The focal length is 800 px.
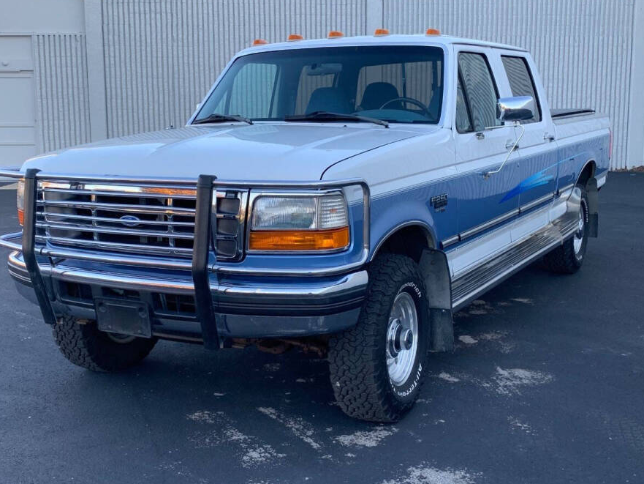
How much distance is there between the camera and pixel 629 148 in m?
17.7

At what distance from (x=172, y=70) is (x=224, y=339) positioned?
14.9m

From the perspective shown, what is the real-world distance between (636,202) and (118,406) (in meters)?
10.4

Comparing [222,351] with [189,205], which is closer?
[189,205]

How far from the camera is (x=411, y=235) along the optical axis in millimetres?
4529

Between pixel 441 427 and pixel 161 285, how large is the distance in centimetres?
167

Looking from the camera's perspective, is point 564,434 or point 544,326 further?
point 544,326

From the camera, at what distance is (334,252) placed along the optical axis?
3666 millimetres

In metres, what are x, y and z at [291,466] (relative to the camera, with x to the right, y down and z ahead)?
(-0.15, 1.07, 3.78)

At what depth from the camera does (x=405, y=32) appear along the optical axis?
17.8 meters

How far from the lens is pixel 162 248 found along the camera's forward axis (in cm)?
379

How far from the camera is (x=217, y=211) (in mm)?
3668

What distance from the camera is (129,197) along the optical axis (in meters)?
3.87

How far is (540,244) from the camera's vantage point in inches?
251

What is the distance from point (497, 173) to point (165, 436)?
2807 millimetres

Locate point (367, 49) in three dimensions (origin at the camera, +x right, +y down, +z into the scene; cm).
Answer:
(31, -130, 540)

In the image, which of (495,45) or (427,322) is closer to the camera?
(427,322)

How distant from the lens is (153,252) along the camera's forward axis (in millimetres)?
3830

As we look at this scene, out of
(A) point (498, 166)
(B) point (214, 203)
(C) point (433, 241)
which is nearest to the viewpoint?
(B) point (214, 203)

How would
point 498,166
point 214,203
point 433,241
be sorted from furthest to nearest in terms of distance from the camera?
point 498,166
point 433,241
point 214,203

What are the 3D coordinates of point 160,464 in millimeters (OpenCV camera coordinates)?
(-778, 1071, 3828)

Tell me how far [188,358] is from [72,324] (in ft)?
2.99

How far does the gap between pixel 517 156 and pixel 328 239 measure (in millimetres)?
2691
